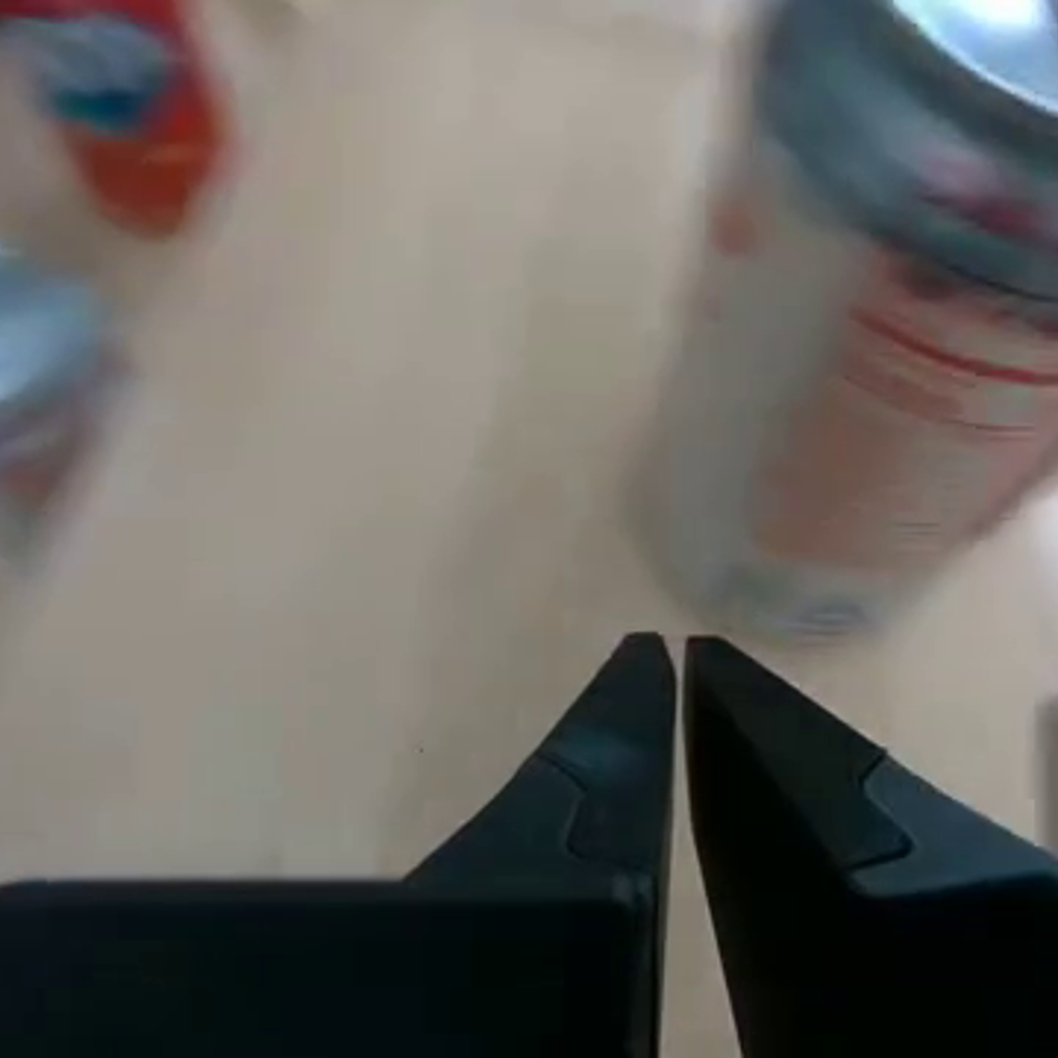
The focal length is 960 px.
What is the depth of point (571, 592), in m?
0.190
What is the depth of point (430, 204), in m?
0.230
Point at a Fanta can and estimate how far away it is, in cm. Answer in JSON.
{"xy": [113, 48], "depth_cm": 31.5}
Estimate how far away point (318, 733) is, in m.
0.173
